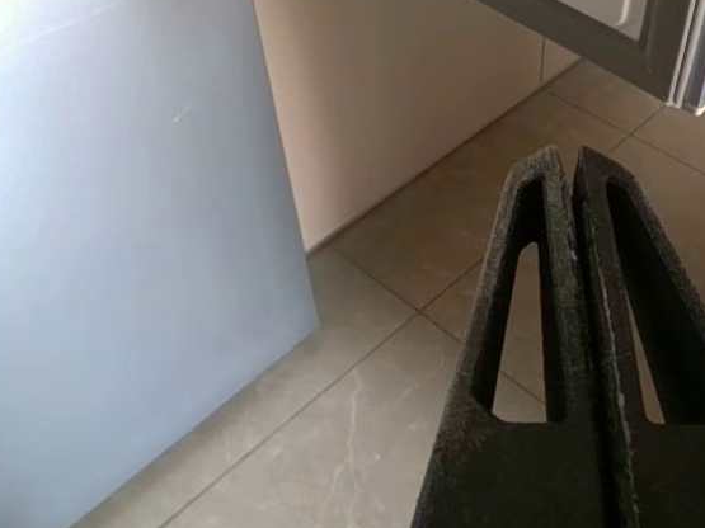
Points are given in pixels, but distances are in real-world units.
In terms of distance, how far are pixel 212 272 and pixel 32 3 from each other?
425 mm

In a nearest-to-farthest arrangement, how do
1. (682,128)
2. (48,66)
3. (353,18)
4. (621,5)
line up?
1. (621,5)
2. (48,66)
3. (353,18)
4. (682,128)

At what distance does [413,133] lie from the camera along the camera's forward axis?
1.36 metres

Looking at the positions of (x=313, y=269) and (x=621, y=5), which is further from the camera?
(x=313, y=269)

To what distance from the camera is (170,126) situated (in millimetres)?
916

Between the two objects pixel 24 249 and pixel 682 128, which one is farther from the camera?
pixel 682 128

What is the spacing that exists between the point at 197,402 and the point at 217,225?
0.970 ft

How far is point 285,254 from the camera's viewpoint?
3.821 feet

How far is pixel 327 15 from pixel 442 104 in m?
0.34

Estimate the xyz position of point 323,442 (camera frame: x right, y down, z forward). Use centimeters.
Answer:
(-3.6, 25.3, 123.0)

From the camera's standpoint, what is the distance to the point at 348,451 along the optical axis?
121.7 cm

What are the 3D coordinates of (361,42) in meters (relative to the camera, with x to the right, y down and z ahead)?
(0.014, -0.313, 1.155)

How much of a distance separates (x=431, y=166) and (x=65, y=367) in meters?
0.77

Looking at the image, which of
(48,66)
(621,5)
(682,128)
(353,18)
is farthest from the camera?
(682,128)

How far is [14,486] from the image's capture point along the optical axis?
105.9 cm

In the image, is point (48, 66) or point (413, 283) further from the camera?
point (413, 283)

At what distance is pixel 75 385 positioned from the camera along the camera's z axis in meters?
1.03

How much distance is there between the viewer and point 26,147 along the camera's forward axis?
817 millimetres

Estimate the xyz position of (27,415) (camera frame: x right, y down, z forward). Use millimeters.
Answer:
(-353, 165, 1006)

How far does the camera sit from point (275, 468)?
3.987 ft

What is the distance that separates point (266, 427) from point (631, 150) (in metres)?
0.88

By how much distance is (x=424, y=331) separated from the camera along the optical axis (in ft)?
4.37

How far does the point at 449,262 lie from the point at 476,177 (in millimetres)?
217
